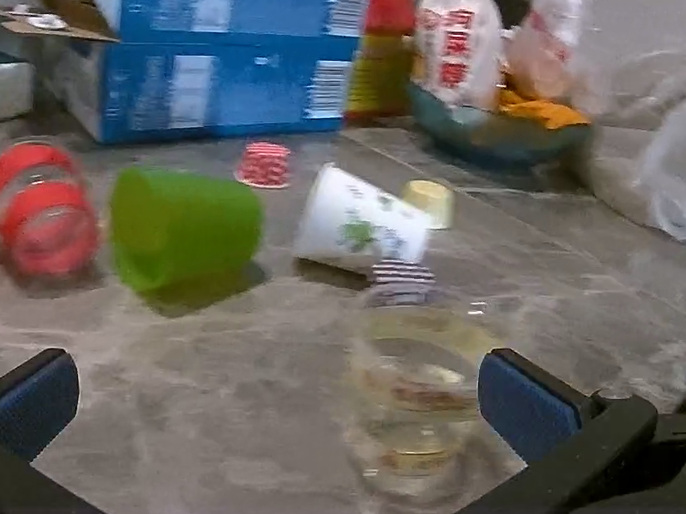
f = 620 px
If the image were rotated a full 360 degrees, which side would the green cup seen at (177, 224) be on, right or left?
left
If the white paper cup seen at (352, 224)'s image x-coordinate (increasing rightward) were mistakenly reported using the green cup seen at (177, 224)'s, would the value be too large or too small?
too small
